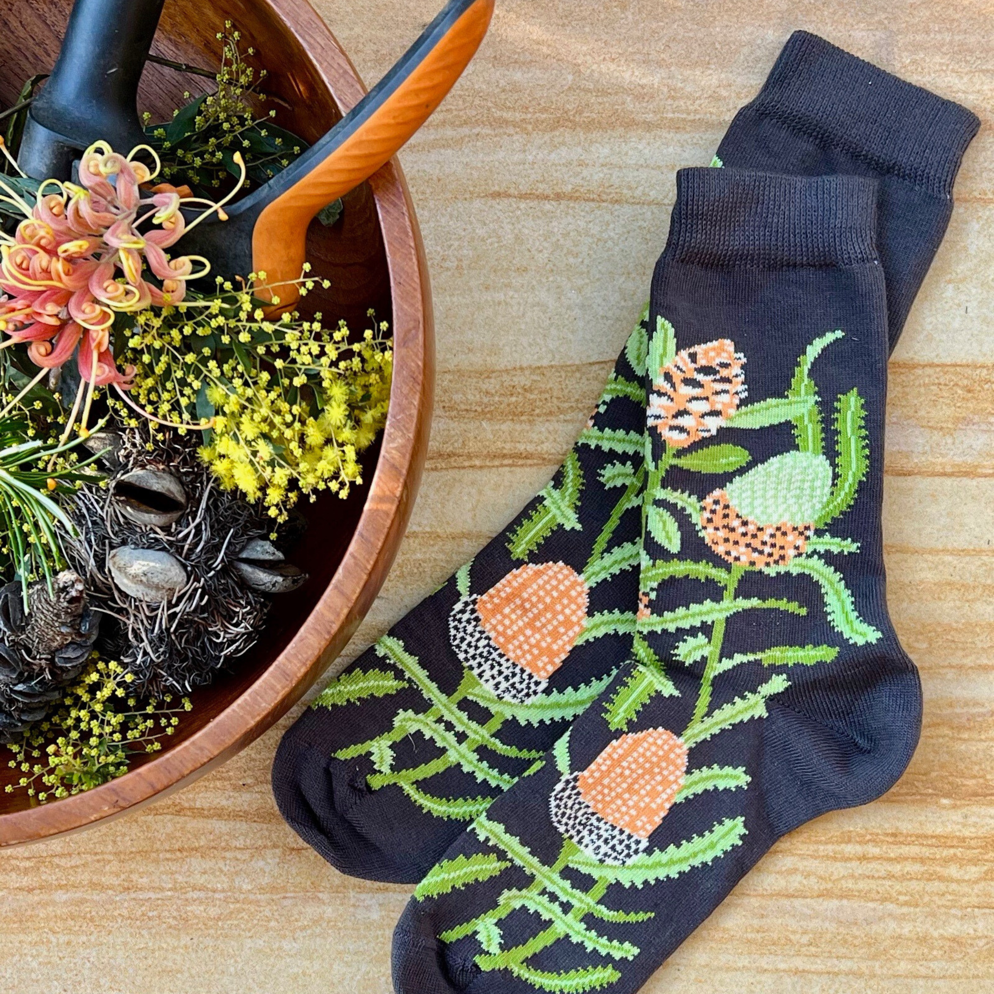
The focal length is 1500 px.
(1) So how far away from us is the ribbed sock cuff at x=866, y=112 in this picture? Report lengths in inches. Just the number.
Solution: 25.0
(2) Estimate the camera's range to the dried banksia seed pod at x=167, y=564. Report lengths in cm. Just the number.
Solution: 50.3
